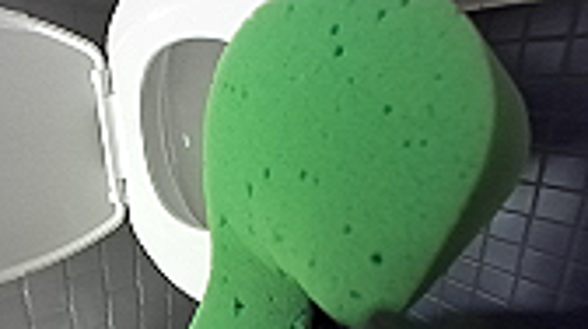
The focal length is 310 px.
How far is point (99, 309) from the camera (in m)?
0.783
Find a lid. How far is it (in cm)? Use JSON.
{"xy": [61, 208], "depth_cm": 44.6}
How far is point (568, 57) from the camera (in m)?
0.414
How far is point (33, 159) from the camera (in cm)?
42.7
